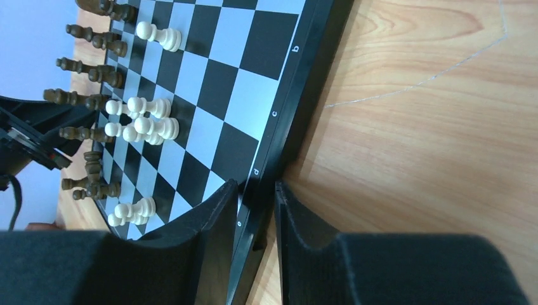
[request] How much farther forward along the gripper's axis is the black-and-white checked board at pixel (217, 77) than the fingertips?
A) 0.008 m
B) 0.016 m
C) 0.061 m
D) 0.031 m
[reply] C
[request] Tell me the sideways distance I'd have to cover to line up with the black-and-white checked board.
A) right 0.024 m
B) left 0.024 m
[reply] B
